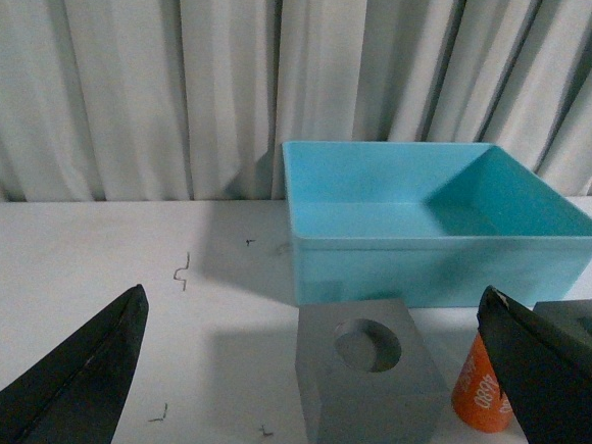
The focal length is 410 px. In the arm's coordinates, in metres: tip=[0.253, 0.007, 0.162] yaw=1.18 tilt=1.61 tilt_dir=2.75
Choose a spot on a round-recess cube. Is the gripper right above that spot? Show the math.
Round-recess cube: pixel (370, 373)
Where the gripper would land: below the image
Gap right in the image ~ 0.070 m
Gap up in the image ~ 0.116 m
Image right, in the arm's axes = (cos(yaw), sin(yaw)) = (cos(1.18), sin(1.18)) = (0.381, 0.925)
Image up, in the arm's axes = (-sin(yaw), cos(yaw)) = (-0.925, 0.381)
Move = gap right * image right + gap up * image up = 0.070 * (0.381, 0.925) + 0.116 * (-0.925, 0.381) = (-0.081, 0.109) m
Target = tip + move = (0.253, 0.007) + (-0.081, 0.109) = (0.172, 0.116) m
Length of the move = sqrt((-0.081)**2 + 0.109**2) = 0.136 m
Lined up (within 0.02 m)? 0.136 >= 0.02, so no
